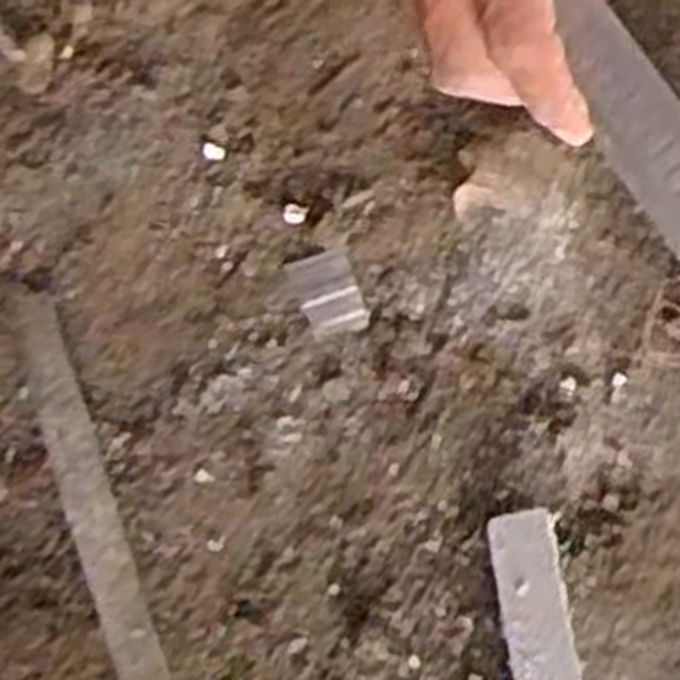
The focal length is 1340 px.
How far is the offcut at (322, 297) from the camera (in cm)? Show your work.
Edges: (311, 255), (342, 333)
Physical span ≈ 2.7 cm
Apparent span = √((342 - 311)² + (333 - 255)²) = 84 px
Distance = focal length · physical span / apparent span = 1340 · 2.7 / 84 = 43.1 cm
